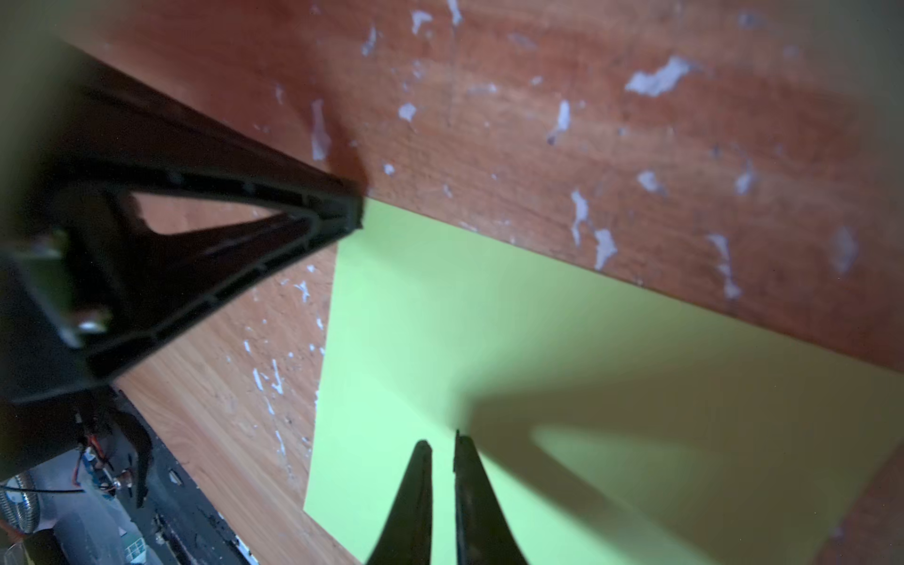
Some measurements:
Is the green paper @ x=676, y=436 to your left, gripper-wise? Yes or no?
No

